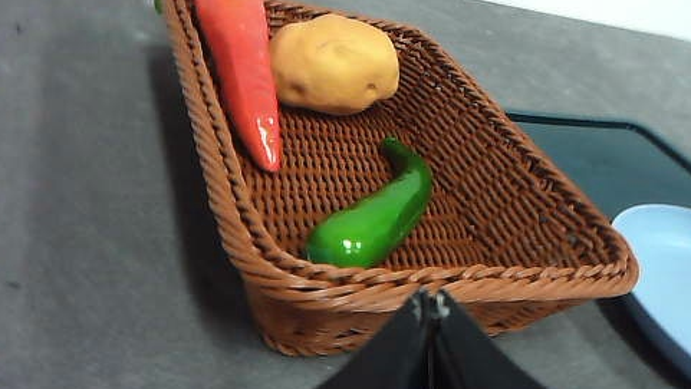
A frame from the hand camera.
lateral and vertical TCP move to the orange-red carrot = left 109 mm; up 2 mm
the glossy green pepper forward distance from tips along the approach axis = 173 mm
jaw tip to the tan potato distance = 307 mm
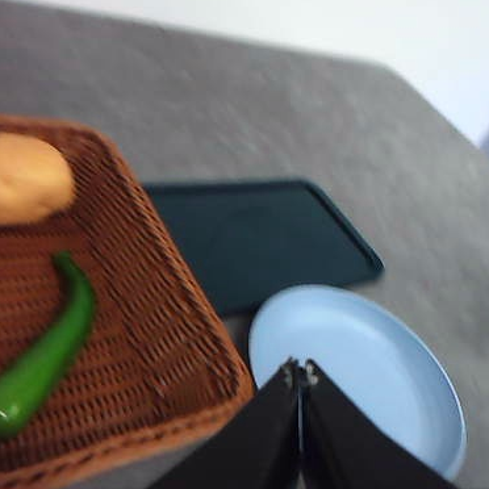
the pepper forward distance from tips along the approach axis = 196 mm
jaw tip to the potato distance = 359 mm
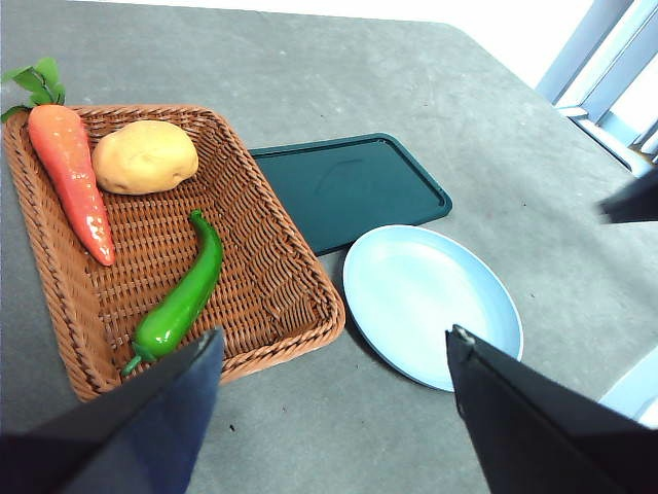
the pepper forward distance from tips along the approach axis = 217 mm
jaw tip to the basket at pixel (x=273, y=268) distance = 299 mm
